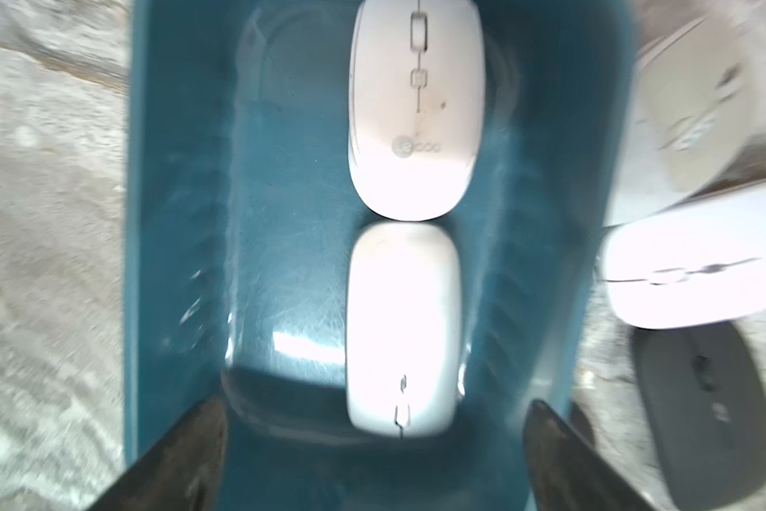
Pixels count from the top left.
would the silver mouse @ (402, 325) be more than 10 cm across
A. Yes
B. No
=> B.
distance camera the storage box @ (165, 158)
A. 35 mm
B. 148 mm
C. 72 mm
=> B.
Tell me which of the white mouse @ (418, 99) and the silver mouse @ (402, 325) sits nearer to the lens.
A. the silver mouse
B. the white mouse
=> B.
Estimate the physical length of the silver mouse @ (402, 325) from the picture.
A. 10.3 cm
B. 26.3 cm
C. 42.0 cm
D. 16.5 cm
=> A.
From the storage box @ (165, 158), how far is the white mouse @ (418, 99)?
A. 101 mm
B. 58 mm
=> A.
